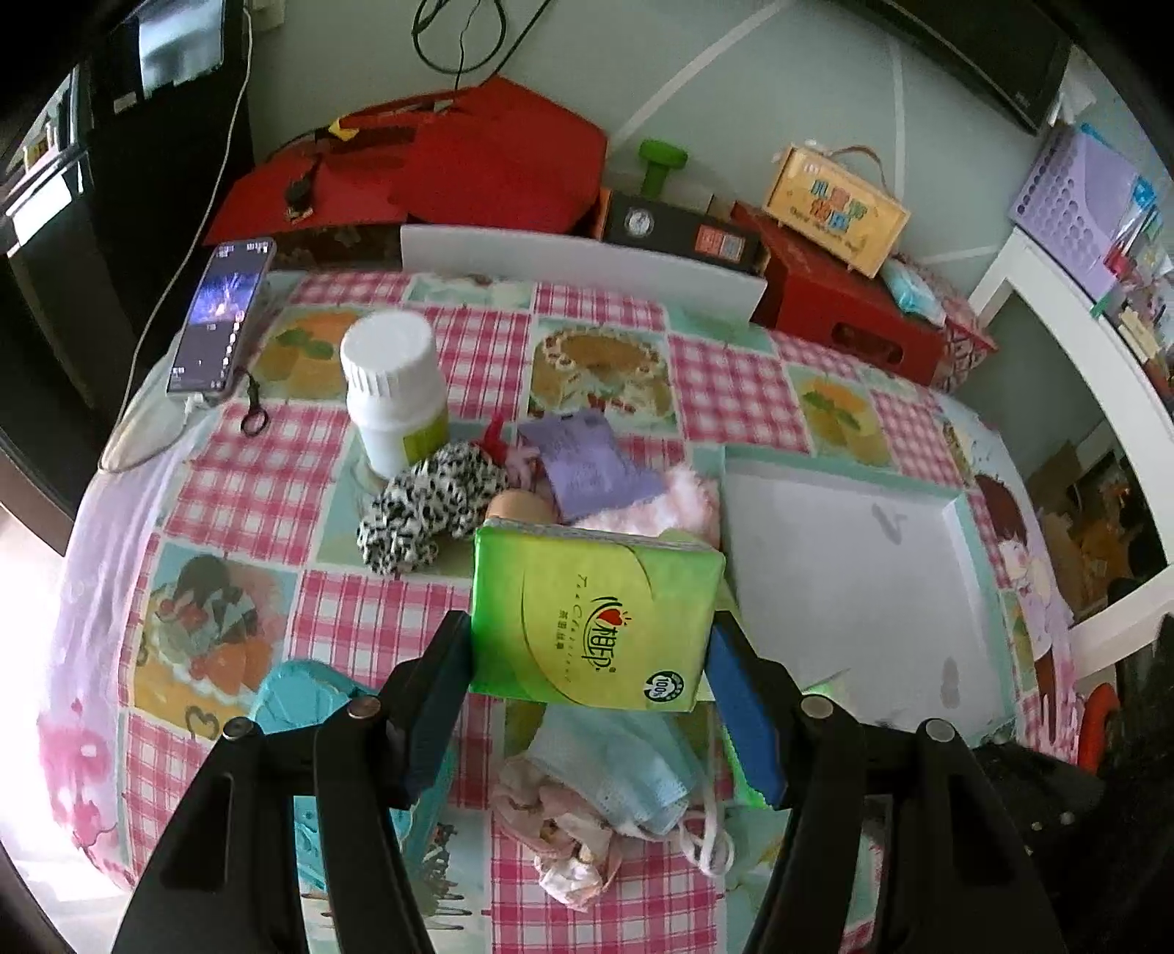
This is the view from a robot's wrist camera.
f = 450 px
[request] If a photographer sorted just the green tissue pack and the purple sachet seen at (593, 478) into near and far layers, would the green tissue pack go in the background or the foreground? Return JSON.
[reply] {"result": "the foreground"}
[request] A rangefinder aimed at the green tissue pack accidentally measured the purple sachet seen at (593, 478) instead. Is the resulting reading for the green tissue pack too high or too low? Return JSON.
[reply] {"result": "too high"}
